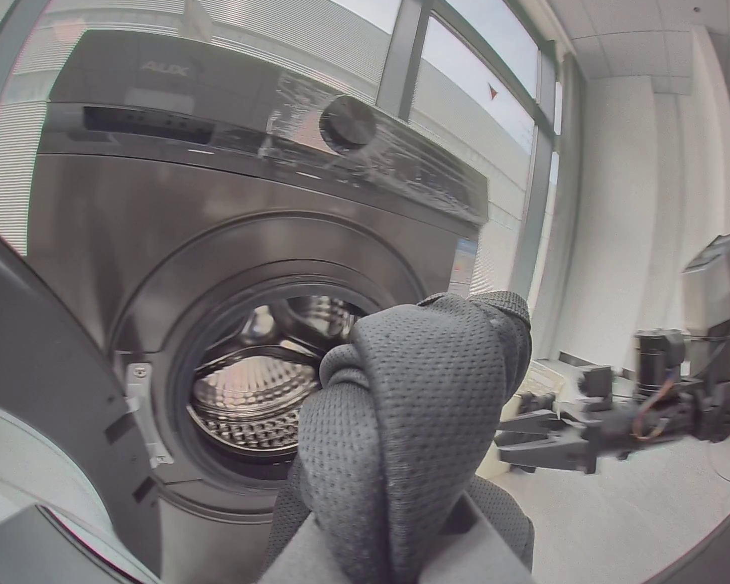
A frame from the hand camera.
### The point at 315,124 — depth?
Around 9.2in

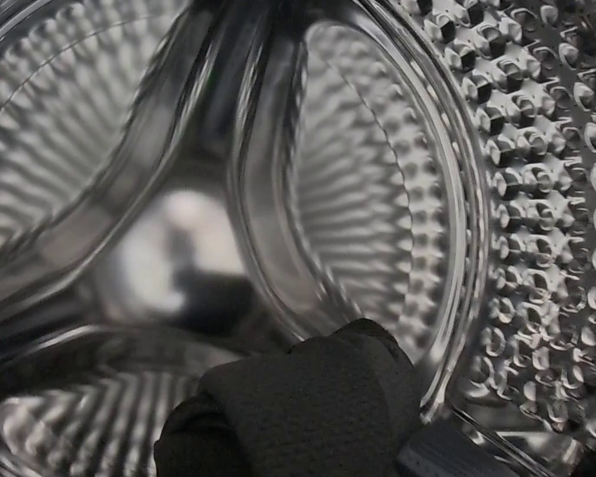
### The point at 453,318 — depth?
Around 9.9in

